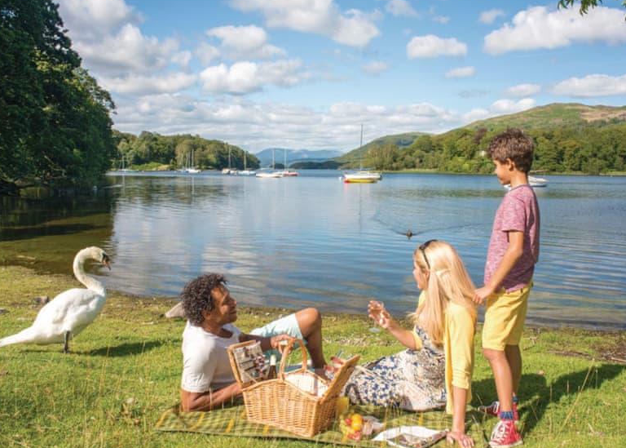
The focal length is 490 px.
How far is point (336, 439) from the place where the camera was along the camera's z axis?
4.49 m

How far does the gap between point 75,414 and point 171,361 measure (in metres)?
2.15

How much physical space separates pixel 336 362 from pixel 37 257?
18081 millimetres

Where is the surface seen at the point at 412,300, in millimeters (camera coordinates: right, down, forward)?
(2837, 2195, 14125)

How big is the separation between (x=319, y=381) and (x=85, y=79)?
2681 inches

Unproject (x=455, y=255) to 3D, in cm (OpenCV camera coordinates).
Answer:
(134, 30, 464)

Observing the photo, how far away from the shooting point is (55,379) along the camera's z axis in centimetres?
559

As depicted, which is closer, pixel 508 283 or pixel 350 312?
pixel 508 283

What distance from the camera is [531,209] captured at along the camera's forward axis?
4675 millimetres

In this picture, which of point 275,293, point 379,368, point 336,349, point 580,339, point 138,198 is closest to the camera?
point 379,368

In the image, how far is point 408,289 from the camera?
15.6m

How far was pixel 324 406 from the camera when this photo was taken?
14.9 feet

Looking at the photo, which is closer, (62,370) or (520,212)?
(520,212)

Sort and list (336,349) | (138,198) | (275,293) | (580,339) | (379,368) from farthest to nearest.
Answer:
(138,198) → (275,293) → (580,339) → (336,349) → (379,368)

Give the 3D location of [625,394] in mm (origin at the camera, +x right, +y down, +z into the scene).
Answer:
(3718, 2026, 5914)

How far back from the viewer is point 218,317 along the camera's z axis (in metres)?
4.92

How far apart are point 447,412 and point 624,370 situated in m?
3.52

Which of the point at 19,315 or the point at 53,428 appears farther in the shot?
the point at 19,315

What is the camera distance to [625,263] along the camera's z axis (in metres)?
20.2

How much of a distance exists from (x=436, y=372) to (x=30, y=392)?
4279 millimetres

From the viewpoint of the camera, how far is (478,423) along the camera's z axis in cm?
496

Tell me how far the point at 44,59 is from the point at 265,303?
85.0 ft

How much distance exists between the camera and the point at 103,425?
4.62 meters
